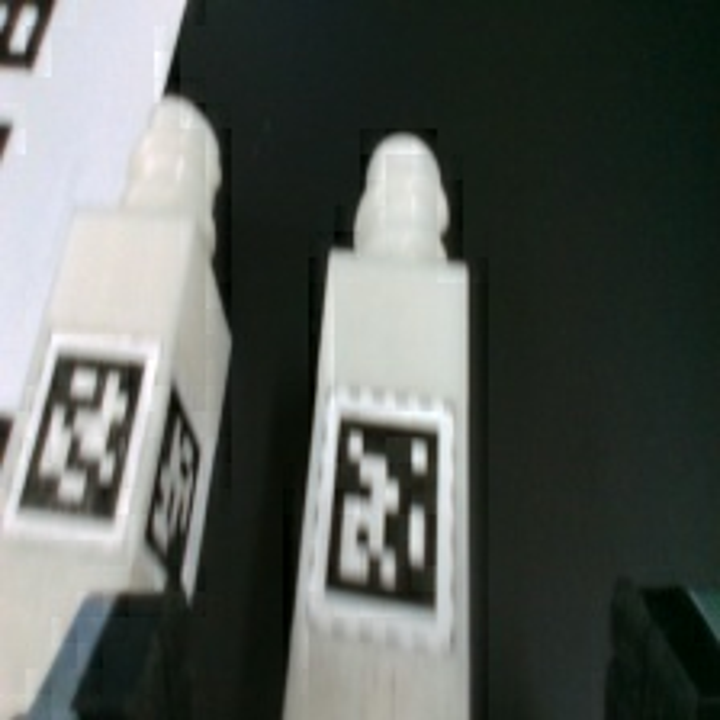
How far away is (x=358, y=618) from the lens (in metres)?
0.091

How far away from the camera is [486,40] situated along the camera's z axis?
183mm

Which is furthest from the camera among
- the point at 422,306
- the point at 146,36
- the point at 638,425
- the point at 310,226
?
the point at 146,36

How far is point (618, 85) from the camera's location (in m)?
0.173

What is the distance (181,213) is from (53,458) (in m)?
0.042

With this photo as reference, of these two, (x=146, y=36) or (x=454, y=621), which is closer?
(x=454, y=621)

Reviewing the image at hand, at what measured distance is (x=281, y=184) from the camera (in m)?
0.166

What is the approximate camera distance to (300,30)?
0.188 metres

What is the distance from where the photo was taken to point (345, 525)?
96 mm

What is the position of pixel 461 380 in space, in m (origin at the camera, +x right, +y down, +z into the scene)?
(0.020, 0.003, 0.107)

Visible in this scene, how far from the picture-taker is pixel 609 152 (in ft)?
0.540

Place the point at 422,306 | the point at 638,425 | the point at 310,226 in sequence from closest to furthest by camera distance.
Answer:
the point at 422,306 < the point at 638,425 < the point at 310,226

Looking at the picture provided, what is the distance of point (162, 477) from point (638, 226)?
0.458 ft

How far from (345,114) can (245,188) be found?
0.037 m

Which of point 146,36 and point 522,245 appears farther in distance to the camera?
point 146,36

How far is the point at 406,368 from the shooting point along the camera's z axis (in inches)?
4.26

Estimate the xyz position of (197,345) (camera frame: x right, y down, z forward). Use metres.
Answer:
(-0.041, -0.001, 0.124)

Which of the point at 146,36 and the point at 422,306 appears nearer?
the point at 422,306

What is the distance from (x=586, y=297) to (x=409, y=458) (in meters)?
0.076

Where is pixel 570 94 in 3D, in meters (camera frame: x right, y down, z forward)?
(0.070, -0.050, 0.173)

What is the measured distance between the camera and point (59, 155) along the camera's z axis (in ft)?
0.553

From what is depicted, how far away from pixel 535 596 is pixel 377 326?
0.054 metres

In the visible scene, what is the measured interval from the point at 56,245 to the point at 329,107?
9.0 cm
